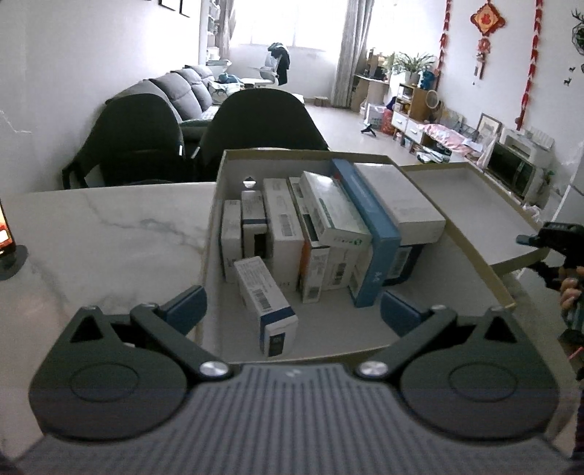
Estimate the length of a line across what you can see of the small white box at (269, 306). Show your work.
Real size ~ 9.8 cm
Opposite edges: (252, 257), (286, 353)
Size in pixels = sqrt((286 - 252)**2 + (353 - 257)**2) = 102 px
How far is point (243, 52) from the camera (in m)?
3.81
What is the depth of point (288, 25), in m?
3.62
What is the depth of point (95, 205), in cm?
40.6
